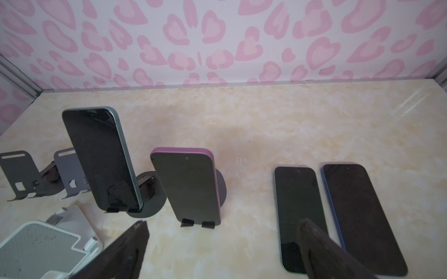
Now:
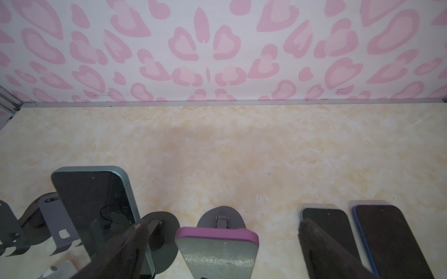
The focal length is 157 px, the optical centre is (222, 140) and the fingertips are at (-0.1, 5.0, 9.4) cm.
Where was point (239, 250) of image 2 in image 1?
[198, 164]
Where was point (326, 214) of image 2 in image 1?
[296, 171]
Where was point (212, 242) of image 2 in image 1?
[175, 157]
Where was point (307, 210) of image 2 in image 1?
[279, 168]
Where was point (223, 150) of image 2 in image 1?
[210, 123]
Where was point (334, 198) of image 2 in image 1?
[306, 160]
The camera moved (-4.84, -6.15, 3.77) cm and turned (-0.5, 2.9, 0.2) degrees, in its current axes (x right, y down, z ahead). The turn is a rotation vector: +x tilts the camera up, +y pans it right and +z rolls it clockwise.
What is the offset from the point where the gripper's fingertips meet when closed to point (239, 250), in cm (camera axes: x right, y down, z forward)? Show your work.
Same point in image 1: (198, 164)
Lens distortion: small
Without the rotation = (198, 164) rotated by (0.5, -2.9, -0.2) degrees = (190, 163)
Parallax in y = 163 - 250 = -87 px
Pixels from centre = 163 - 140 = 23 px
Depth = (focal length · move down - pixels from centre · move ahead) / parallax = (157 · (-6.15) - 23 · 3.77) / (-87) = (-965.55 - 86.71) / (-87) = -1052.26 / (-87) = 12.1 cm
Right of the camera ≈ 1.3 cm
Down from the camera ≈ 8.0 cm
Offset = (right, down, depth) - fingertips = (1.3, 8.0, 12.1) - (-0.1, 5.0, 9.4) = (1.4, 3.0, 2.7) cm
Between the fingers? no
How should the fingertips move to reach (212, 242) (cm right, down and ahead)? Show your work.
Same point in image 1: (175, 157)
Lens distortion: small
Without the rotation = (175, 157) rotated by (0.5, -2.9, -0.2) degrees = (166, 156)
Parallax in y = 156 - 242 = -86 px
Pixels from centre = 156 - 140 = 16 px
Depth = (focal length · move down - pixels from centre · move ahead) / parallax = (157 · (-6.15) - 16 · 3.77) / (-86) = (-965.55 - 60.32) / (-86) = -1025.87 / (-86) = 11.9 cm
Right of the camera ≈ -0.8 cm
Down from the camera ≈ 7.3 cm
Offset = (right, down, depth) - fingertips = (-0.8, 7.3, 11.9) - (-0.1, 5.0, 9.4) = (-0.7, 2.3, 2.5) cm
Between the fingers? no
